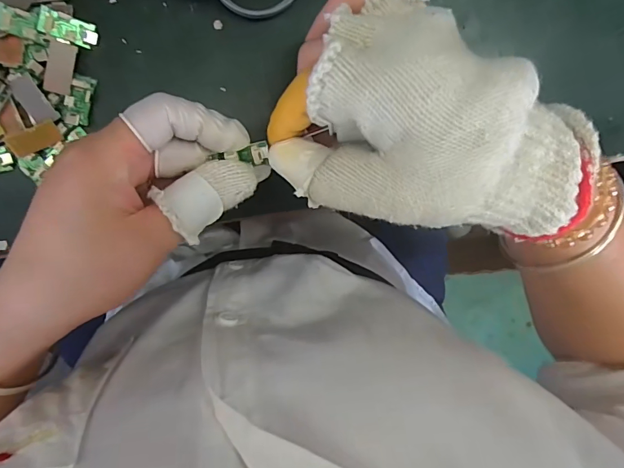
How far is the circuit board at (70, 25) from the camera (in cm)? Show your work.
Opposite edges: (36, 17), (97, 41)
True span: about 4.0 cm
Span in pixels = sqrt((97 - 36)^2 + (41 - 17)^2) = 66 px
Focal length: about 430 px
Depth = focal length * true span / span in pixels = 430 * 4.0 / 66 = 26.1 cm
